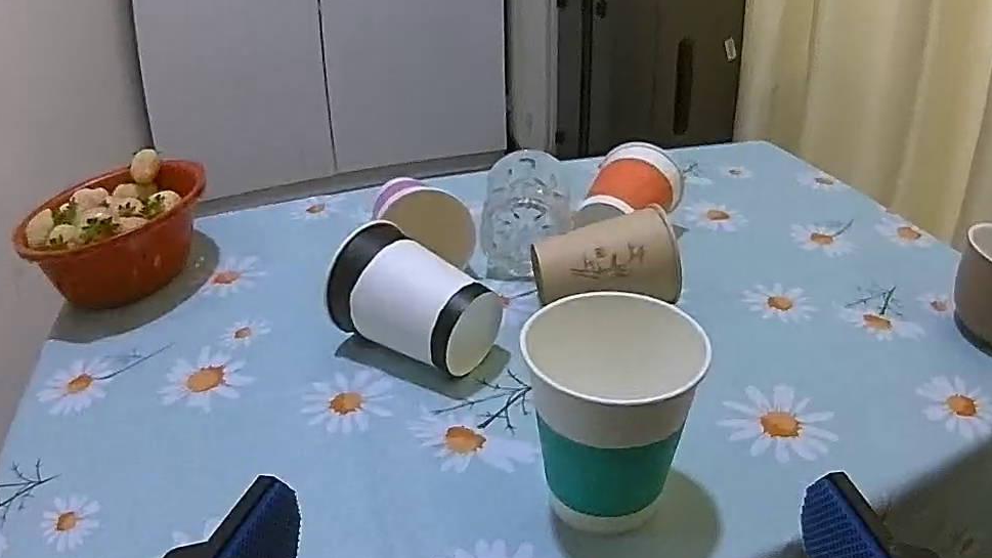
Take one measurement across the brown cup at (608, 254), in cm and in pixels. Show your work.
Real size ≈ 9.5 cm
Endpoints: (530, 256), (679, 254)
Size in the image = sqrt((679 - 530)^2 + (256 - 254)^2) = 149 px
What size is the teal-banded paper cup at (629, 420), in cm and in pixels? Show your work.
Real size ≈ 10.3 cm
Endpoints: (604, 292), (649, 517)
Size in the image = sqrt((649 - 604)^2 + (517 - 292)^2) = 229 px
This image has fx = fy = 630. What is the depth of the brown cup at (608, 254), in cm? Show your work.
Distance = focal length * real size / size in the image = 630 * 9.5 / 149 = 40.2 cm
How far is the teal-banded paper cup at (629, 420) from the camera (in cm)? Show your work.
Distance = focal length * real size / size in the image = 630 * 10.3 / 229 = 28.3 cm
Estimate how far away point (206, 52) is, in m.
1.367
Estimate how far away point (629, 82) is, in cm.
132.7
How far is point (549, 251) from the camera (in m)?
0.401
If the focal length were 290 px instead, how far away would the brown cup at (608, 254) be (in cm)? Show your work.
Distance = focal length * real size / size in the image = 290 * 9.5 / 149 = 18.5 cm
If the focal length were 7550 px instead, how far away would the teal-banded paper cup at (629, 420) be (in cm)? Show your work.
Distance = focal length * real size / size in the image = 7550 * 10.3 / 229 = 339.6 cm
